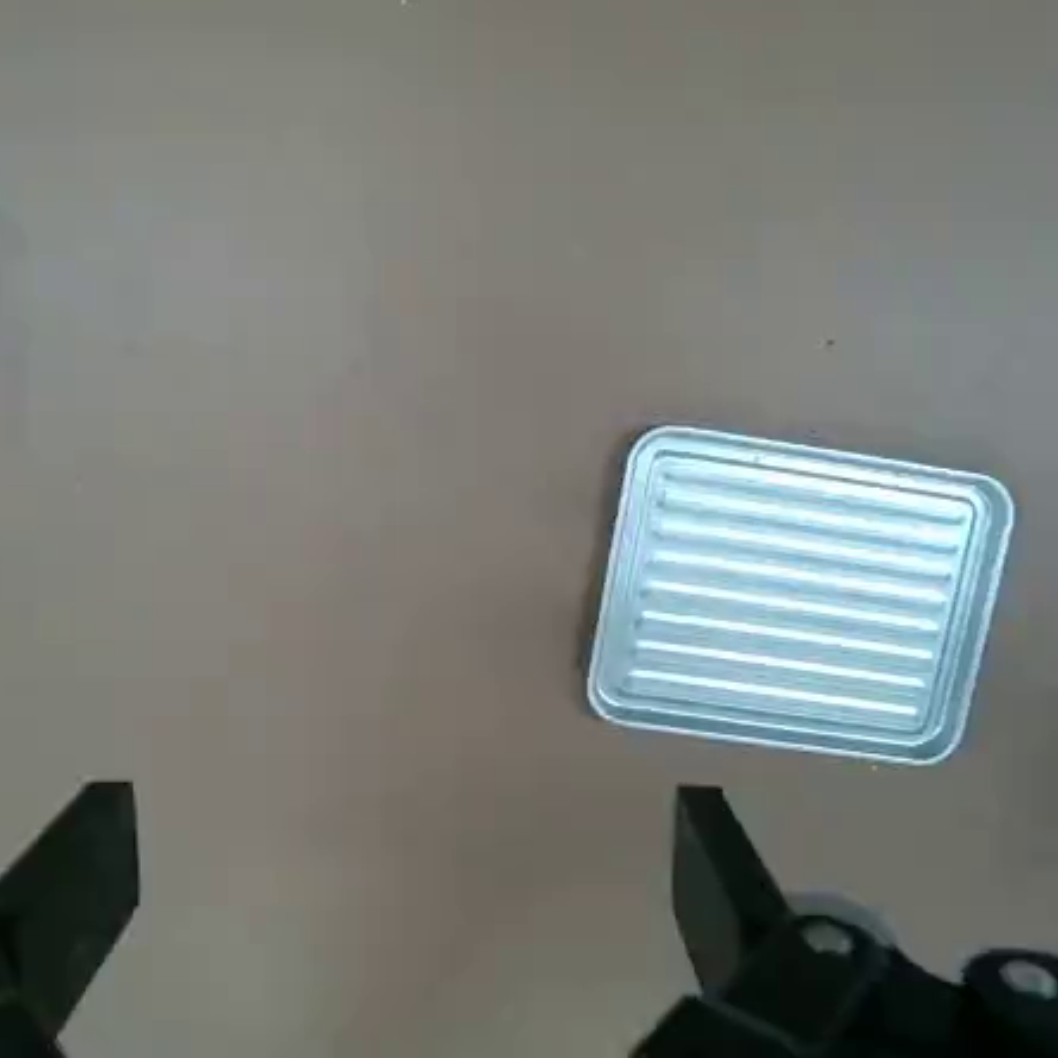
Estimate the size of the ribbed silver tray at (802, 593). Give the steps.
True size ≈ 25.7 cm
Edge pixels: (610, 568), (988, 629)
Size in the image = √((988 − 610)² + (629 − 568)²) = 383 px
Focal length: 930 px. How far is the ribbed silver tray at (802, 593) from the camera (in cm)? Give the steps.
Depth = focal length × true size / size in the image = 930 × 25.7 / 383 = 62.4 cm
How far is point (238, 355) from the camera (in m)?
0.577
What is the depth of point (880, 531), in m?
0.604
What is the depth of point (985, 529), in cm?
60.4
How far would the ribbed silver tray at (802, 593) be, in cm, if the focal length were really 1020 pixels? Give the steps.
Depth = focal length × true size / size in the image = 1020 × 25.7 / 383 = 68.4 cm
